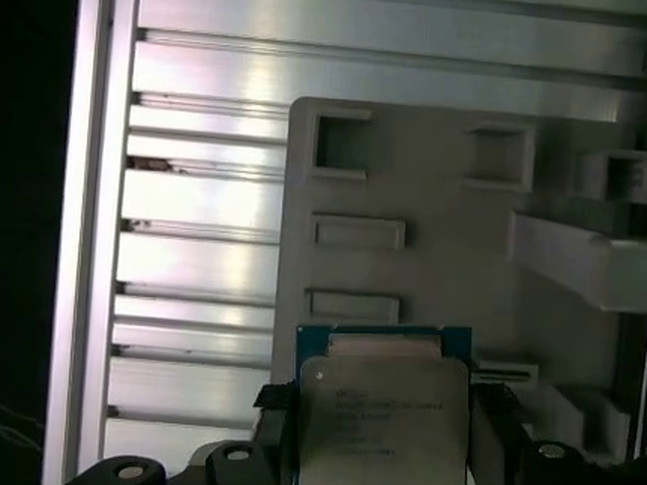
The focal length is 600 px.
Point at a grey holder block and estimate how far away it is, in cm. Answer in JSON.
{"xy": [616, 275], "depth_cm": 23.2}
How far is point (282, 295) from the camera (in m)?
0.366
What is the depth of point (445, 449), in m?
0.144
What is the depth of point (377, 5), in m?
0.370
